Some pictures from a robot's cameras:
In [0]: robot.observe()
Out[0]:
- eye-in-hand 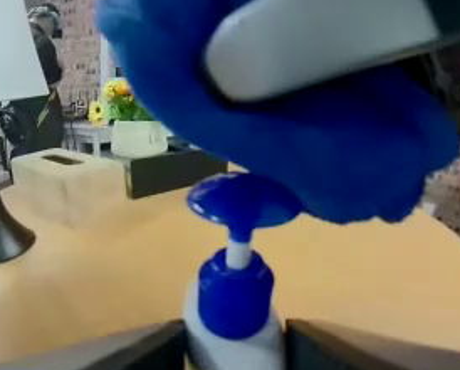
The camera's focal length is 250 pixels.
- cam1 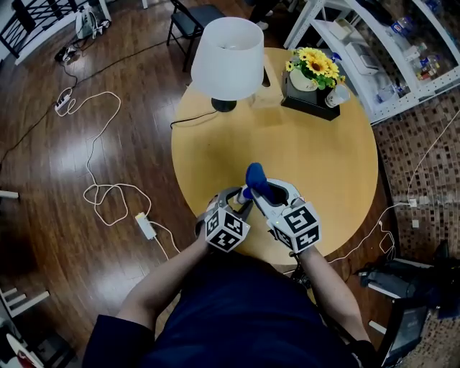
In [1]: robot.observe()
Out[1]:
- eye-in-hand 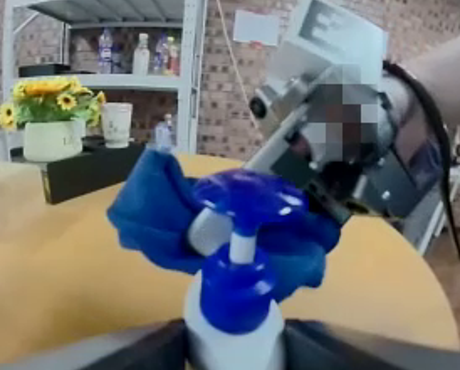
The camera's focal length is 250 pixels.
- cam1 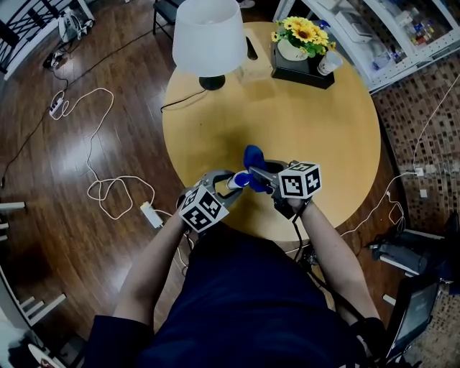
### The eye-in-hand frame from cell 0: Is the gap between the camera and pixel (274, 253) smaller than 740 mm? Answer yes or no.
Yes.

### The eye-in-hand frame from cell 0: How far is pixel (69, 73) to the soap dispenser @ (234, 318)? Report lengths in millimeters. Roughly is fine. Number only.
2709

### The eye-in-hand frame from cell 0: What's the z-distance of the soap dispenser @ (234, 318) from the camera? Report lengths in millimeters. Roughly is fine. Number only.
63

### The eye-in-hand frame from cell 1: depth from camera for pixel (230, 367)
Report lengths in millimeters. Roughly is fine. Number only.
81

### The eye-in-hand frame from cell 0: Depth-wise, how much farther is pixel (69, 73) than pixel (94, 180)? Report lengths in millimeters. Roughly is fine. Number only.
1664

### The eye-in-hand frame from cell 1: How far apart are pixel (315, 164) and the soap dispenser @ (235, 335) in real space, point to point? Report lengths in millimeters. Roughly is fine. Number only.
97

